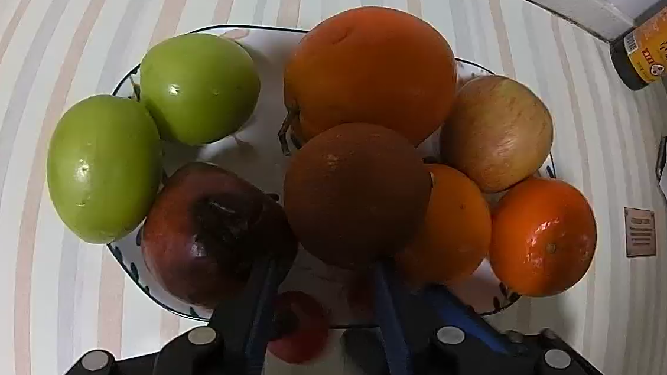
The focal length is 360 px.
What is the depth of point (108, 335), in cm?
16.2
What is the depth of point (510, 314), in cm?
21.1
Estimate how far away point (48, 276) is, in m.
0.162
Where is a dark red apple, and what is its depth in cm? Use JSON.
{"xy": [209, 225], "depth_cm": 12.1}
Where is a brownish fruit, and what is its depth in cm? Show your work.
Position in the image: (357, 185)
Endpoints: (291, 226), (421, 161)
Size in the image = √((421 - 291)² + (226 - 161)²) = 145 px
True size ≈ 5.1 cm
Distance from the camera = focal length × true size / size in the image = 360 × 5.1 / 145 = 12.7 cm
